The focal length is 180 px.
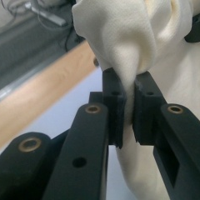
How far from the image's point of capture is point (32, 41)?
146.2 centimetres

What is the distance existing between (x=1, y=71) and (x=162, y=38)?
1366 mm

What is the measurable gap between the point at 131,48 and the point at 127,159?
6.9 cm

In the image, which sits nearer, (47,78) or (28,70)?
(47,78)

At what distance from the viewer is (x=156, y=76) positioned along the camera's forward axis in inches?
5.71

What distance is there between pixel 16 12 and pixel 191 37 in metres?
1.94

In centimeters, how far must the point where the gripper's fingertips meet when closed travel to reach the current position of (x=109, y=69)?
1.5

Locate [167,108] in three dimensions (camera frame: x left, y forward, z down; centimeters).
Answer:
(-2.9, 7.7, 0.3)

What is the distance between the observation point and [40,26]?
62.26 inches

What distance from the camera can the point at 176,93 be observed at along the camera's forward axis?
16.4cm

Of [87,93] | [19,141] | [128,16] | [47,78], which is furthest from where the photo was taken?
[47,78]

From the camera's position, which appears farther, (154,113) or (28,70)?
(28,70)

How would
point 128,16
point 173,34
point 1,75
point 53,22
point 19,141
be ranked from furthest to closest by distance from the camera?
1. point 53,22
2. point 1,75
3. point 173,34
4. point 128,16
5. point 19,141

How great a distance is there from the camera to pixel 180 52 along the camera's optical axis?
0.16 meters

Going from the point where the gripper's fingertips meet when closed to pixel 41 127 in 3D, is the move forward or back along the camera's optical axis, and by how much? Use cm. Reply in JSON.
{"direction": "forward", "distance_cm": 19.7}

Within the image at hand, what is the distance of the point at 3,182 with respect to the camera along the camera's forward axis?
0.05 meters

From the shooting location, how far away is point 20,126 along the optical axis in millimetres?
329

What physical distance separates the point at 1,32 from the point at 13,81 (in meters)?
0.59

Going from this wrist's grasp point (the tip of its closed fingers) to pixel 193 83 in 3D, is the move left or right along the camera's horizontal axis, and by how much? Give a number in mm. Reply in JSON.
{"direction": "right", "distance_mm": 78}

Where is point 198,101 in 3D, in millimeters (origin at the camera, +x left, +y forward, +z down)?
(-95, 169, 1)

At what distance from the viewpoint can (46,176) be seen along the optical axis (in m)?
0.06

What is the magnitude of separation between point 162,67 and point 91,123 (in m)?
0.10

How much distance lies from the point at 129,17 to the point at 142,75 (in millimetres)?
32

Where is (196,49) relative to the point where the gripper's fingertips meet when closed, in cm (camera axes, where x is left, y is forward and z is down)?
(-8.1, 6.0, -4.4)

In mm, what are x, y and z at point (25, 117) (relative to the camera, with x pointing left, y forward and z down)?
(136, 340, 31)

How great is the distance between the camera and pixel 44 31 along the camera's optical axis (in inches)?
60.63

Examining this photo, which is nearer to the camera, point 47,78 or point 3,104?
point 3,104
